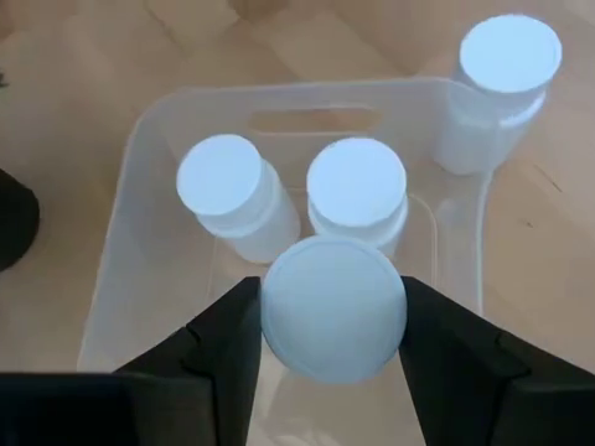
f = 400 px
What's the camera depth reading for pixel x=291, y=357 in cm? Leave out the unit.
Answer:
9.4
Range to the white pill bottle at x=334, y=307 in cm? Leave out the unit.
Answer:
9.4
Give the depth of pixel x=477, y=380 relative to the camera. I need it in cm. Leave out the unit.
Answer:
6.5
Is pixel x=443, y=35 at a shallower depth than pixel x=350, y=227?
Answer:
Nope.
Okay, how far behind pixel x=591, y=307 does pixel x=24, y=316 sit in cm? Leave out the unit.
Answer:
4.9
